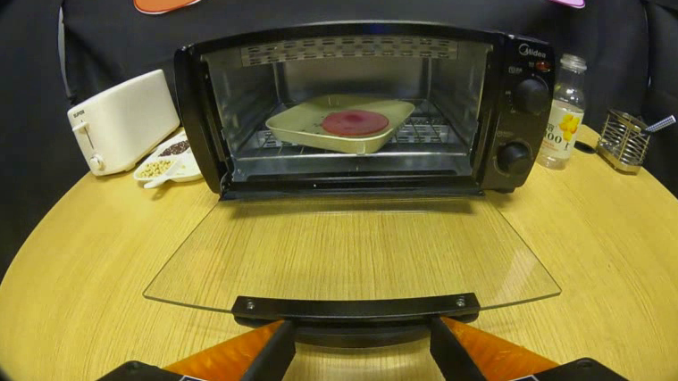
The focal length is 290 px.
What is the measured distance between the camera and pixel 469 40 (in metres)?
0.18

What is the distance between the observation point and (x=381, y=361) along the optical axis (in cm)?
14.7

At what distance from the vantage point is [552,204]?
0.26 m

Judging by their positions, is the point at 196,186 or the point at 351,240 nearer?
the point at 351,240

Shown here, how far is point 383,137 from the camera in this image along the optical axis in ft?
0.91

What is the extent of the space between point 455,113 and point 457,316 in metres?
0.24

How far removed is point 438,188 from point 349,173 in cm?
8.7

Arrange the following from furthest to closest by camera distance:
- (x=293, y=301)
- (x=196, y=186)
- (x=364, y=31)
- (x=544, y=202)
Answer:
(x=196, y=186) > (x=544, y=202) > (x=364, y=31) > (x=293, y=301)

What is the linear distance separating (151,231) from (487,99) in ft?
1.22

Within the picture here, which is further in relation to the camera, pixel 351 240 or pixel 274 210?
pixel 274 210

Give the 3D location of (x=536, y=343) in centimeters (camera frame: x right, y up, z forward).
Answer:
(13.5, -12.1, 13.5)

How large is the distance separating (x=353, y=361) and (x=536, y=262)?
17.9 centimetres

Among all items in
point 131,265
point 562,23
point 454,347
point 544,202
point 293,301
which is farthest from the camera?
point 562,23

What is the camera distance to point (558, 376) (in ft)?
0.17

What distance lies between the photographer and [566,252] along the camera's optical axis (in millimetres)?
199

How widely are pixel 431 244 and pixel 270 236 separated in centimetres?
14.6

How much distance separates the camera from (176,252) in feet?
0.79

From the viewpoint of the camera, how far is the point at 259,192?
0.28 m

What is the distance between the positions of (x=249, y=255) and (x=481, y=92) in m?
0.26

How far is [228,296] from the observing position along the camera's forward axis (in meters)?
0.20

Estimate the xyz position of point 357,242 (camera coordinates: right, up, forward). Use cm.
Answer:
(1.6, -5.1, 24.2)

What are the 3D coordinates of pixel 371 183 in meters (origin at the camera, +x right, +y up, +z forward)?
(0.031, 0.008, 0.273)
